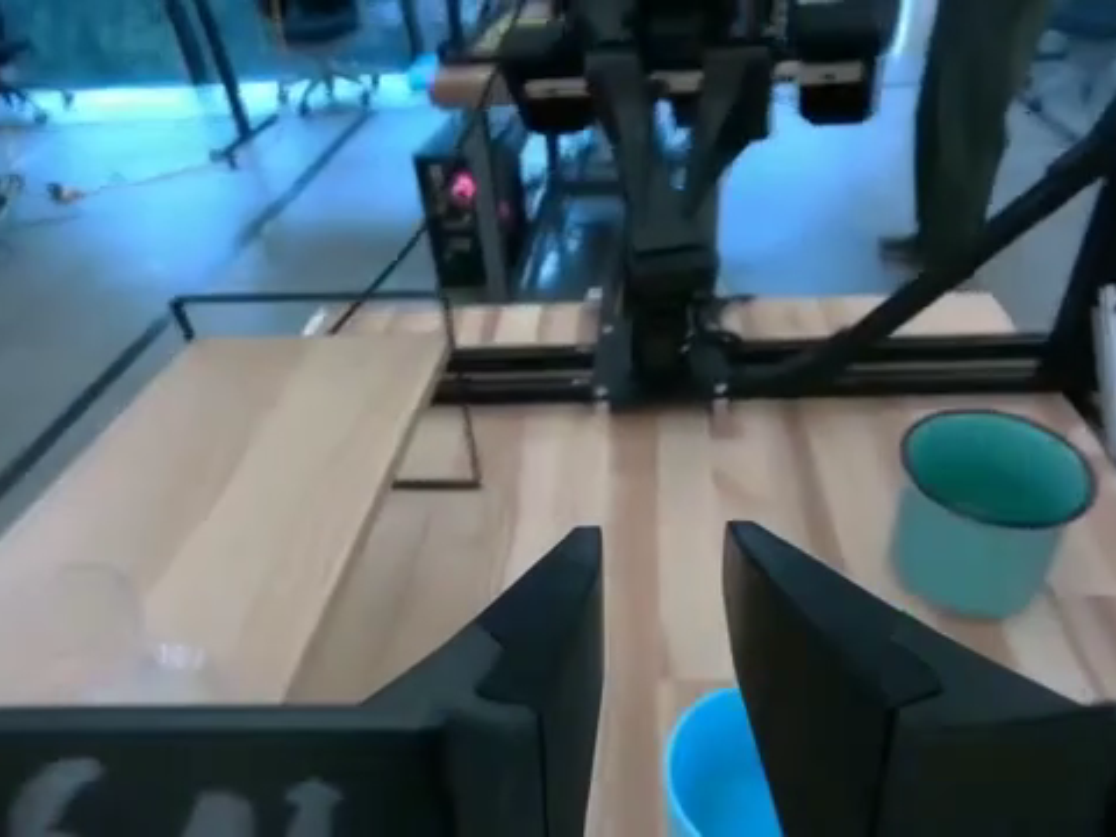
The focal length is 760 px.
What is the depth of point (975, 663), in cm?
6.5
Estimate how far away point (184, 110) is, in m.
4.62
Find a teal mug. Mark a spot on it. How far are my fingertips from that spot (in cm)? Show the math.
Where the fingertips would meet: at (661, 558), depth ≈ 11.0 cm
Teal mug: at (998, 489), depth ≈ 50.2 cm
Ahead = object depth - fingertip depth = 50.2 - 11.0 = 39.2 cm
Right of the fingertips ≈ 26.3 cm
Down from the fingertips ≈ 2.3 cm
Straight-line distance = √(ahead² + right² + down²) = √(39.2² + 26.3² + 2.3²) = 47.3 cm
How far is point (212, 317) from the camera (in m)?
2.63
